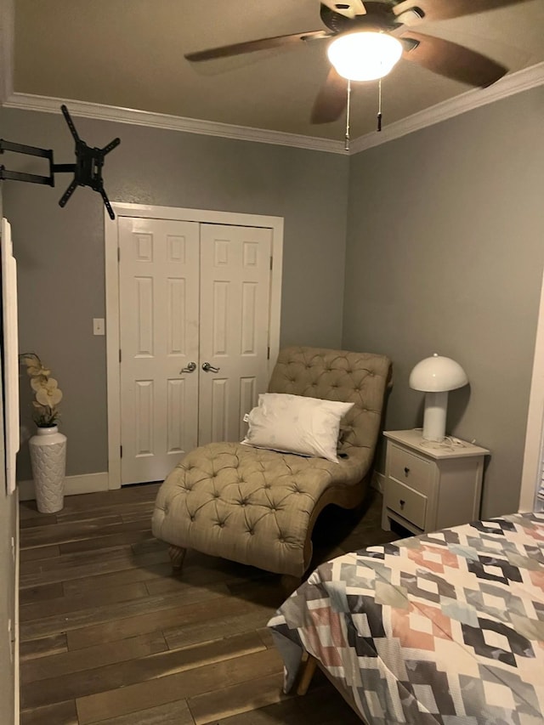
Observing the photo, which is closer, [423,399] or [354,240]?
[423,399]

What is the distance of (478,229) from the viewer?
9.61 feet

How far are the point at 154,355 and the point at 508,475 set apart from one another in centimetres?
235

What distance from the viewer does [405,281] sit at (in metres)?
3.52

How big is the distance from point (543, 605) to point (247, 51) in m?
2.01

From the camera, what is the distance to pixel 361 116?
3.37 meters

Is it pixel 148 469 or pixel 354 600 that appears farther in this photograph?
pixel 148 469

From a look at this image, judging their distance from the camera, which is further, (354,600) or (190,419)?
(190,419)

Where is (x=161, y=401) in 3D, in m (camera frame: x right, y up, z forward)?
(-0.79, -0.28, 3.76)

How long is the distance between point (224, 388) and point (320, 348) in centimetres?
80

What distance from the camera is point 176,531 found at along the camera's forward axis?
254 centimetres

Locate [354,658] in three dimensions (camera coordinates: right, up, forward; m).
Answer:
(0.24, -0.86, 1.54)

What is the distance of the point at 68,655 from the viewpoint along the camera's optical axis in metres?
2.08

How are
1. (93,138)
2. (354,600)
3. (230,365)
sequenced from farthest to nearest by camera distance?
(230,365) > (93,138) > (354,600)

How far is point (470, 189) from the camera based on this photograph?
9.77ft

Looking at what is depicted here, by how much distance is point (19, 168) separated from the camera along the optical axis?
320 cm

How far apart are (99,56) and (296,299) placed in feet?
6.87

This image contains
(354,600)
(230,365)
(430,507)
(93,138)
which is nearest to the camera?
(354,600)

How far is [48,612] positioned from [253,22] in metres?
2.68

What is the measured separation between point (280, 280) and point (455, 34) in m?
2.06

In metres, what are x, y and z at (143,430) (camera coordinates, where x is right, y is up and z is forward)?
(-0.91, -0.48, 3.75)

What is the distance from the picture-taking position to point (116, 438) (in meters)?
3.67

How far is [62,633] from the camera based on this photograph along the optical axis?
7.25ft
